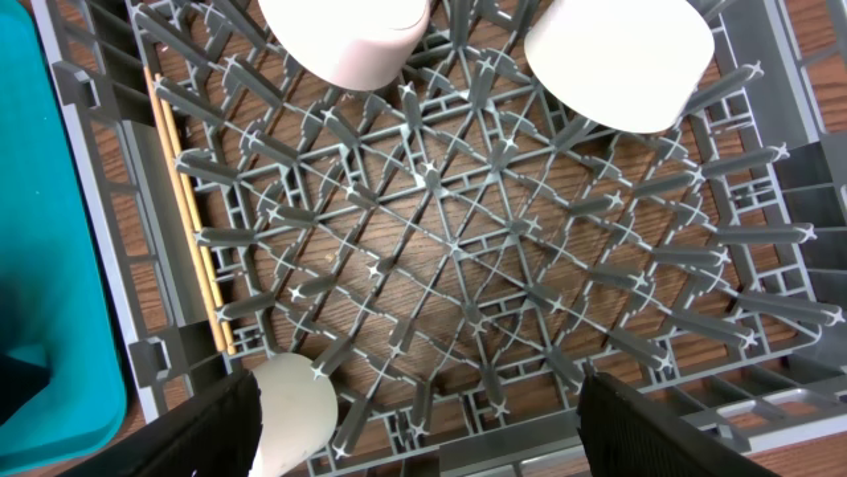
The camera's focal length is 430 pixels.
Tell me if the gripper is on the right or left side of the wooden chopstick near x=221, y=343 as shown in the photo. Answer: right
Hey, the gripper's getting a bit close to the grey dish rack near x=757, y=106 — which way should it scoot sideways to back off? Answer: left
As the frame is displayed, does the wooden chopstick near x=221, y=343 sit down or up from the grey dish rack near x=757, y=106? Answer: down
